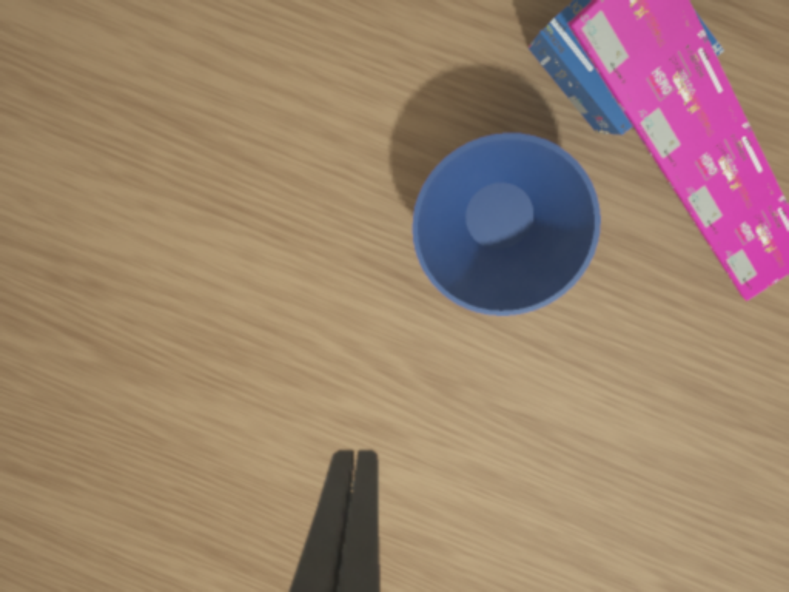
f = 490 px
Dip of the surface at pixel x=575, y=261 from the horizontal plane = 65°
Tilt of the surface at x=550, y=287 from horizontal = 65°
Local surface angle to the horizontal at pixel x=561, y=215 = 55°
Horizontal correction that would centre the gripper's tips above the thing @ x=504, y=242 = 44 mm
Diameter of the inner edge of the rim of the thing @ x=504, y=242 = 97 mm
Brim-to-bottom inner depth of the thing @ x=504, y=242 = 44 mm
